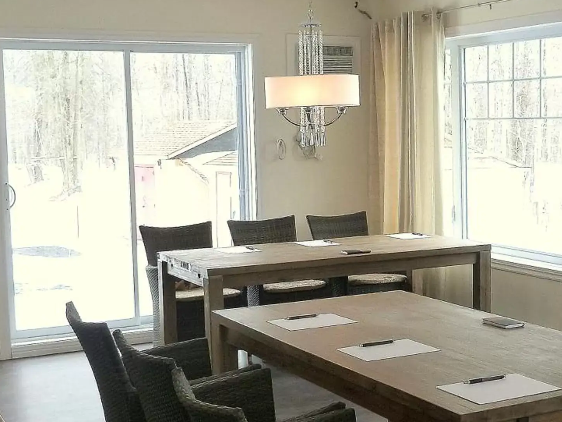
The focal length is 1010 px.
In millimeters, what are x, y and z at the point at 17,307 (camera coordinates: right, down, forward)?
(-1759, 652, 6976)

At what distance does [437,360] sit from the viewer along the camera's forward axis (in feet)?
10.2

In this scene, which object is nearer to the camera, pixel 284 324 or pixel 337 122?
pixel 284 324

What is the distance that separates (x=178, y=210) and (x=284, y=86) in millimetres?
2241

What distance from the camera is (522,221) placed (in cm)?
665

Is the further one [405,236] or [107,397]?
[405,236]

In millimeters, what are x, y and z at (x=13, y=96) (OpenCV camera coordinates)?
(-1751, -744, 6902)

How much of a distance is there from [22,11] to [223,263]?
8.23ft

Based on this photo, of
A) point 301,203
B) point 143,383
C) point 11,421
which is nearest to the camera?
point 143,383

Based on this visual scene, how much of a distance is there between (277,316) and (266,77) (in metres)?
3.30

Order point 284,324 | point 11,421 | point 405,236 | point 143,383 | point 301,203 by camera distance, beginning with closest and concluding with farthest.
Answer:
1. point 143,383
2. point 284,324
3. point 11,421
4. point 405,236
5. point 301,203

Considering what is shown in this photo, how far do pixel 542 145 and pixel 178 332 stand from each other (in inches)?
102

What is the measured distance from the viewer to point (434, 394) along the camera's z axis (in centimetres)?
271

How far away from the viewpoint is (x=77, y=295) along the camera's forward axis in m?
7.17

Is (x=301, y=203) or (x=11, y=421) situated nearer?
(x=11, y=421)

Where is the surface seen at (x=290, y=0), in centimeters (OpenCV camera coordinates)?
(7, -154, 754)

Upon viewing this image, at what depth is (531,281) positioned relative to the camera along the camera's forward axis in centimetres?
631

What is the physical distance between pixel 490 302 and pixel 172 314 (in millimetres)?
2006

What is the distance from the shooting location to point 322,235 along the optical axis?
679 cm

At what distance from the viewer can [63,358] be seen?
266 inches

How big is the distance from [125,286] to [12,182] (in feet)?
3.44

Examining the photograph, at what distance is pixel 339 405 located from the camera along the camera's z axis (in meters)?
2.98

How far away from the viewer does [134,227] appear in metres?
7.26
